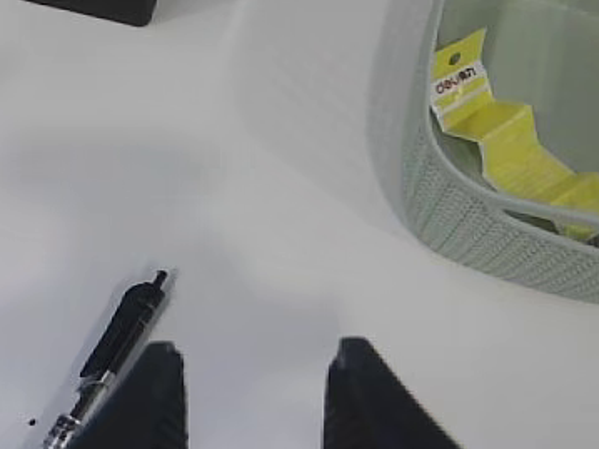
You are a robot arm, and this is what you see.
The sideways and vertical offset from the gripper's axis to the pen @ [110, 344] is 5.7 cm to the left and 13.2 cm down.
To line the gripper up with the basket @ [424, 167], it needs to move 7.6 cm to the right.
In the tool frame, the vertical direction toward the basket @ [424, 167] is down.
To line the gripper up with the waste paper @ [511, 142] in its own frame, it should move 13.6 cm to the right and 7.5 cm down.
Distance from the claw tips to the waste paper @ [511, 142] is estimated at 32.4 cm.
